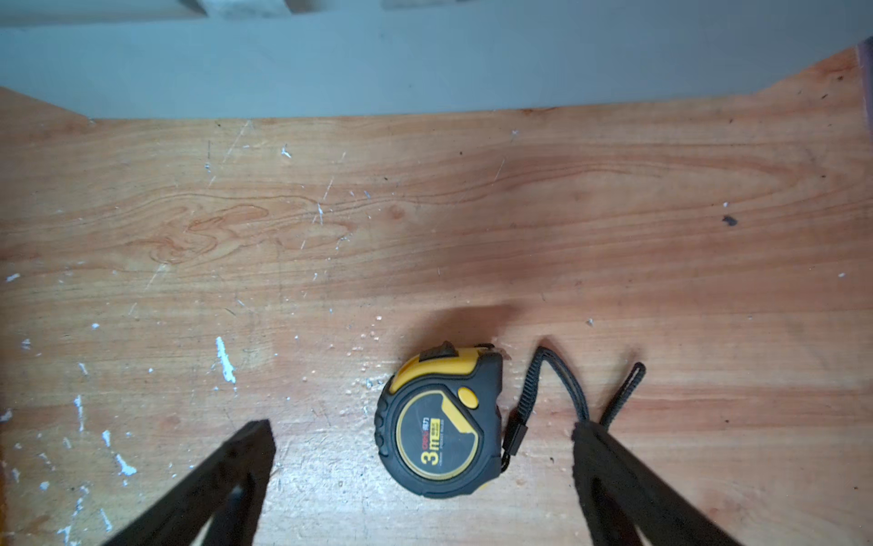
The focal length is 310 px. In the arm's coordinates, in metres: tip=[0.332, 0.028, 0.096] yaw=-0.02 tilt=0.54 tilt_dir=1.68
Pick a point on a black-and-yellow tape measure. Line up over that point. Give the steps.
Black-and-yellow tape measure: pixel (442, 440)
Where the gripper would land: (436, 389)
Error right in the picture ≈ 0.003 m
Error up in the picture ≈ -0.022 m
Picture right, in the arm's axes = (cos(yaw), sin(yaw)) = (cos(-0.02), sin(-0.02)) = (1.000, -0.020)
Picture up, in the arm's axes = (-sin(yaw), cos(yaw)) = (0.020, 1.000)
Move = error right × picture right + error up × picture up = 0.003 × (1.000, -0.020) + (-0.022) × (0.020, 1.000) = (0.003, -0.022) m
Goal = tip + move = (0.332, 0.028) + (0.003, -0.022) = (0.335, 0.006) m
Length of the move = √(0.003² + (-0.022)²) = 0.022 m
Lined up before moving (within 0.02 m)? 0.022 ≥ 0.02, so no
